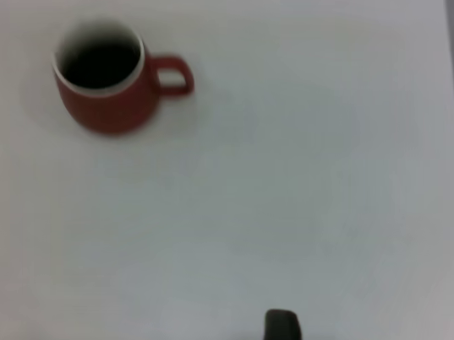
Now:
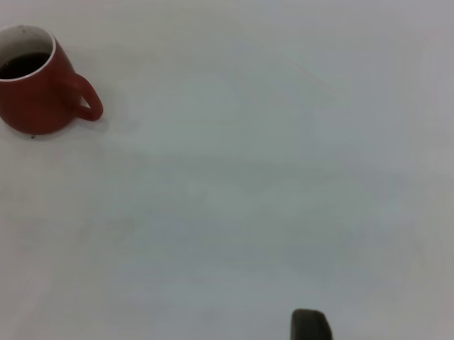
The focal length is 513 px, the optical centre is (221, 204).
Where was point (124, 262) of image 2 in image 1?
[63, 296]
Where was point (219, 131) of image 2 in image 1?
[156, 133]
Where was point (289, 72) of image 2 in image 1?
[231, 55]
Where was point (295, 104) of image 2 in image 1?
[238, 96]
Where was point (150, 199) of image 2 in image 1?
[86, 221]
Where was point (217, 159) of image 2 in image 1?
[156, 169]
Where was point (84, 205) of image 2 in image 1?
[13, 232]
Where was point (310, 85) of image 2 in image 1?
[255, 72]
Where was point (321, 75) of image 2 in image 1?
[266, 58]
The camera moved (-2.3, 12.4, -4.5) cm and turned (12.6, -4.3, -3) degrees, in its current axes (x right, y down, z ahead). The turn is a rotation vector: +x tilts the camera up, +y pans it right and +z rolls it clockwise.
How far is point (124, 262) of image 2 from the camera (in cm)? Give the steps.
In image 1: (63, 296)
Lens distortion: small
With the camera's turn undone = (63, 296) rotated by (-12.6, 4.3, 3) degrees = (88, 408)
Disparity in y = 408 - 262 = 146 px
Pixels from centre = 408 - 204 = 204 px
Depth = (focal length · move down - pixels from centre · move ahead) / disparity = (513 · 12.4 - 204 · (-4.5)) / 146 = (6361.2 - (-918)) / 146 = 7279.2 / 146 = 49.9 cm
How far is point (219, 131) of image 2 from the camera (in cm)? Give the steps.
In image 1: (156, 133)
Lens distortion: small
With the camera's turn undone = (156, 133) rotated by (-12.6, 4.3, 3) degrees = (196, 244)
Disparity in y = 244 - 131 = 113 px
Pixels from centre = 244 - 204 = 40 px
Depth = (focal length · move down - pixels from centre · move ahead) / disparity = (513 · 12.4 - 40 · (-4.5)) / 113 = (6361.2 - (-180)) / 113 = 6541.2 / 113 = 57.9 cm
